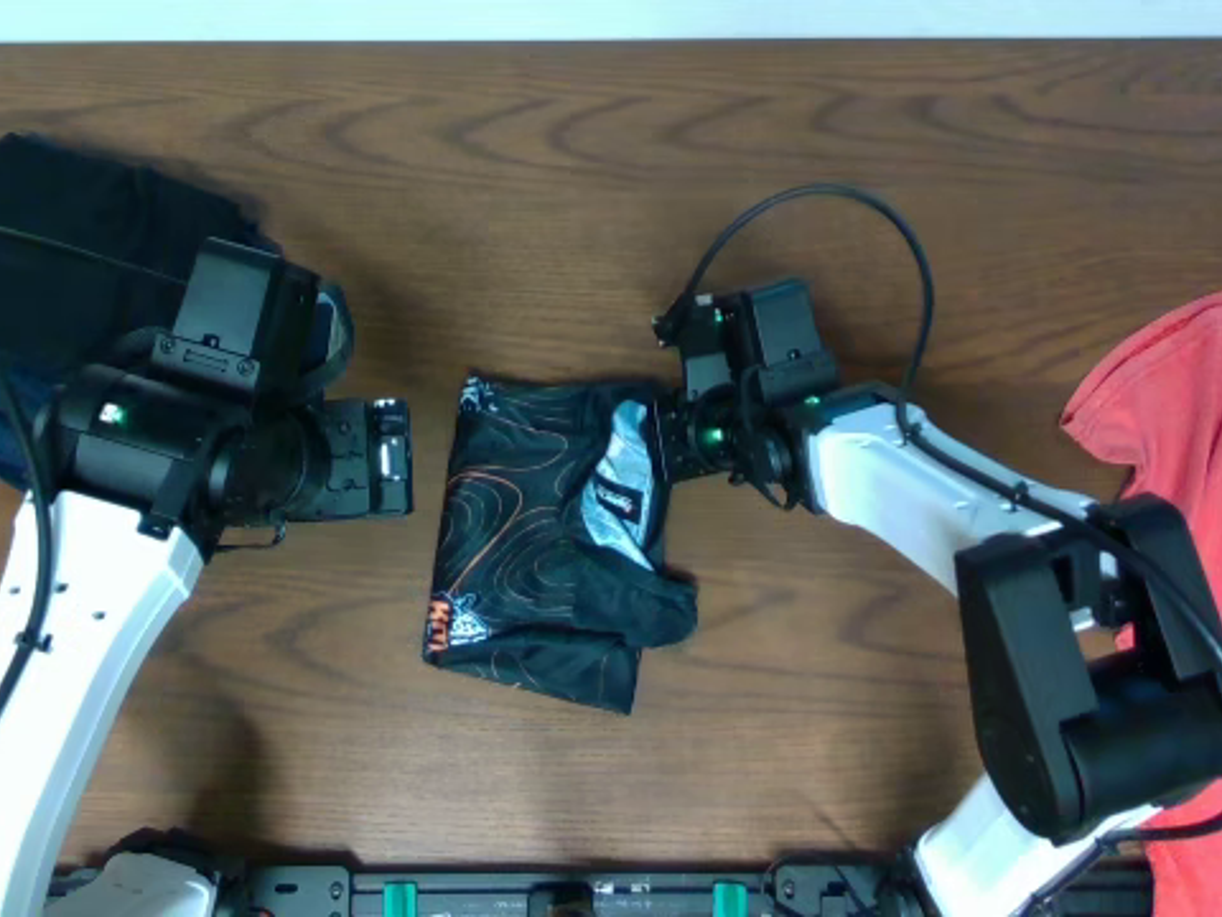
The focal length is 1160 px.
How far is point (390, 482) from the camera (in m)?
0.651
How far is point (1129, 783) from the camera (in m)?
0.464
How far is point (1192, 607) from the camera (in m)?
0.472
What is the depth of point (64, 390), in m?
0.473
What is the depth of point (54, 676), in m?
0.428
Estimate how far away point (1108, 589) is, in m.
0.509
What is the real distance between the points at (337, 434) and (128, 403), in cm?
17.9
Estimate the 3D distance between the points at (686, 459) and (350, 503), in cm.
30.0
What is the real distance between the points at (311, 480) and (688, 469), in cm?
32.4
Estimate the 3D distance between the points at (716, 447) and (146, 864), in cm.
45.4
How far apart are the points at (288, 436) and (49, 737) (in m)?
0.211
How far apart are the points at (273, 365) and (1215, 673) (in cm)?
42.4
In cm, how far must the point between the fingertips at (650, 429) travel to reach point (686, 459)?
10.5
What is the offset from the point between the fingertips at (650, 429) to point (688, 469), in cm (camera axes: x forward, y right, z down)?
-10.0, 1.4, 3.2
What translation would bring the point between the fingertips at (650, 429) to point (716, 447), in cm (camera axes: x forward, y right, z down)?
-12.9, 2.8, 1.6
